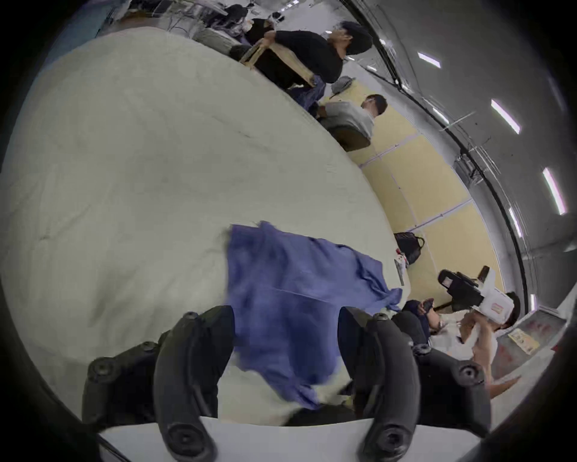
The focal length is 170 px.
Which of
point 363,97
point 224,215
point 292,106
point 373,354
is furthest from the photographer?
point 363,97

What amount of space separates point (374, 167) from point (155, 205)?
2.16 metres

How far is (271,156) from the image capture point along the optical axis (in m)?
0.32

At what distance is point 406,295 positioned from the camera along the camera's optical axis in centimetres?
78.5

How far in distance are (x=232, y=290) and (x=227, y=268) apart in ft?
0.08

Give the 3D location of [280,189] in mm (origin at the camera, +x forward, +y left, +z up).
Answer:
(288, 14, 72)

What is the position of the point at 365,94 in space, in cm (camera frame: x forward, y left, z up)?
(202.5, -125.6, 225.7)

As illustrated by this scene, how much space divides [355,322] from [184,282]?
13.2 centimetres

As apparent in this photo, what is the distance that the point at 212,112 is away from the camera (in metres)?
0.24

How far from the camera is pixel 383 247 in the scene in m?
0.72

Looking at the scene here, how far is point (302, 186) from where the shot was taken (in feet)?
1.16

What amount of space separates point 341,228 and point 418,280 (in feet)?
4.79

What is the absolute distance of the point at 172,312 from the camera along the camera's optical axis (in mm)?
105

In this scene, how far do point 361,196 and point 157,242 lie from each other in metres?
0.82

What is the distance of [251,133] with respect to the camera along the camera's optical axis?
299 mm

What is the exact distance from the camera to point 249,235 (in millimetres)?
166

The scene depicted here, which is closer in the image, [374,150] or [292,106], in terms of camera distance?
[292,106]

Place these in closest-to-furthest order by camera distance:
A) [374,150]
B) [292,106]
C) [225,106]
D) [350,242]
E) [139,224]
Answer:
1. [139,224]
2. [225,106]
3. [350,242]
4. [292,106]
5. [374,150]

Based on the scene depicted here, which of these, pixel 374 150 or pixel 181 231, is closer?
pixel 181 231

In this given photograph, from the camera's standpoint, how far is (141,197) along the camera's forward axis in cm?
11.7

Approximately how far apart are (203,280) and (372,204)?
1059mm

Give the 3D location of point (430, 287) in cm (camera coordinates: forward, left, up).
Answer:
(117.2, -130.7, -51.5)

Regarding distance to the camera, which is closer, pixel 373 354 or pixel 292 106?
pixel 373 354
